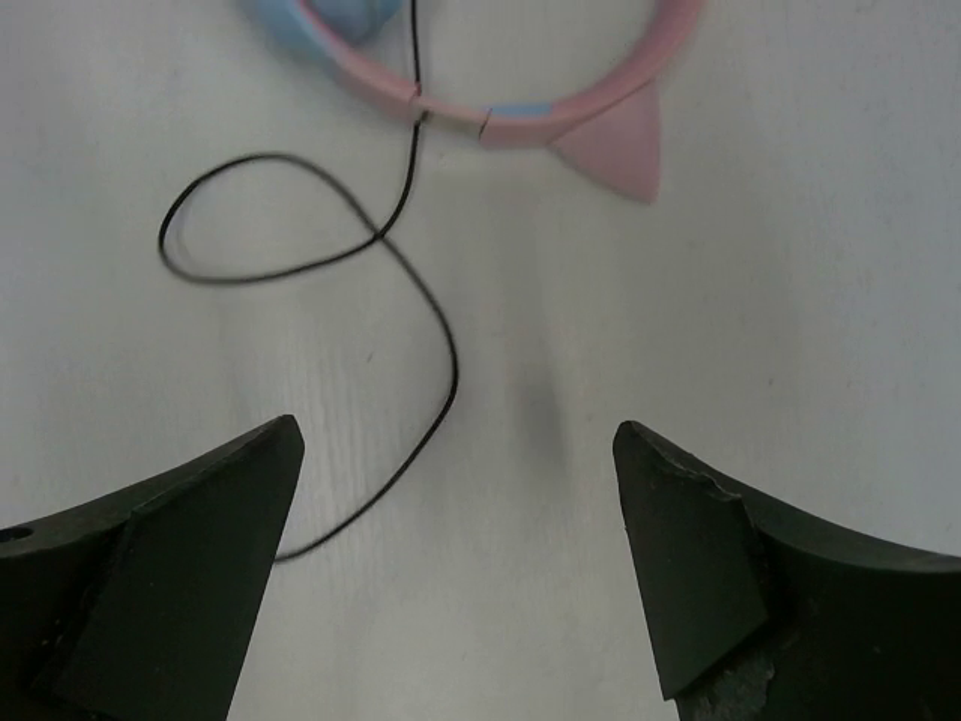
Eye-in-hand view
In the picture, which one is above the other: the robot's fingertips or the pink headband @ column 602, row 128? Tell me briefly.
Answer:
The pink headband @ column 602, row 128 appears above the robot's fingertips in the picture.
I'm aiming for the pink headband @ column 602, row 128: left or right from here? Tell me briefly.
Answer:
The pink headband @ column 602, row 128? right.
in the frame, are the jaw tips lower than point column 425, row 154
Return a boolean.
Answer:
True.
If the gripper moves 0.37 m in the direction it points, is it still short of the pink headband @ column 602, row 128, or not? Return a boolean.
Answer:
False
